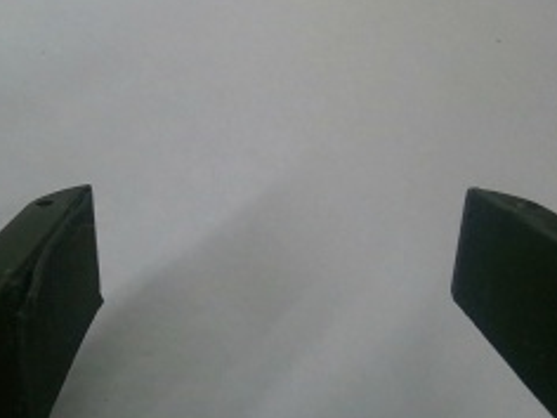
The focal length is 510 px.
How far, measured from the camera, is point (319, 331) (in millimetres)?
139

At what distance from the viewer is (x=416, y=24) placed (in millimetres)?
224

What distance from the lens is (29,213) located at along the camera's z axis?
0.081 metres

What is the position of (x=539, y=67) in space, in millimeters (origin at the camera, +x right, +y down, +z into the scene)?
(114, -63, 239)

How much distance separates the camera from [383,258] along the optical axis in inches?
6.24

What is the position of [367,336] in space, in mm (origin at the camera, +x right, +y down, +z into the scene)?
(24, 35, 144)

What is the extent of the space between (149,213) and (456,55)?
153mm

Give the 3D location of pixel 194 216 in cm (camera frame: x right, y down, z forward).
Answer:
(-2.4, 0.2, 14.3)

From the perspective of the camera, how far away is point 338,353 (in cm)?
13.8

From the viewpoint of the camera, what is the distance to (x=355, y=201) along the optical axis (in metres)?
0.165

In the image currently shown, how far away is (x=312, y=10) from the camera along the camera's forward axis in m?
0.205

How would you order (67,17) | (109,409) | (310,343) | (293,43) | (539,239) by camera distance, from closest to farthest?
(539,239), (109,409), (310,343), (67,17), (293,43)

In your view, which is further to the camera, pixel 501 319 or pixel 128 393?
pixel 128 393

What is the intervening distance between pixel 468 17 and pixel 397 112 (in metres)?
0.081

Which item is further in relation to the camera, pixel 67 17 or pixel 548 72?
pixel 548 72

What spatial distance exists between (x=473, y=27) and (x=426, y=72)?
0.048m

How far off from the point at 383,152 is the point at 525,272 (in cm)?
9.8

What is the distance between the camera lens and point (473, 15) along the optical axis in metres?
0.243

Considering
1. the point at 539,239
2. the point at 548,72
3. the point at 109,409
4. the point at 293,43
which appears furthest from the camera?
the point at 548,72

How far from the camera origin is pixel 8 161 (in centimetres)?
13.1

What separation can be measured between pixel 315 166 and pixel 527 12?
0.539ft

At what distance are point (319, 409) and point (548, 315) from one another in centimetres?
6.6

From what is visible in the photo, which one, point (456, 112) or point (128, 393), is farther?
point (456, 112)
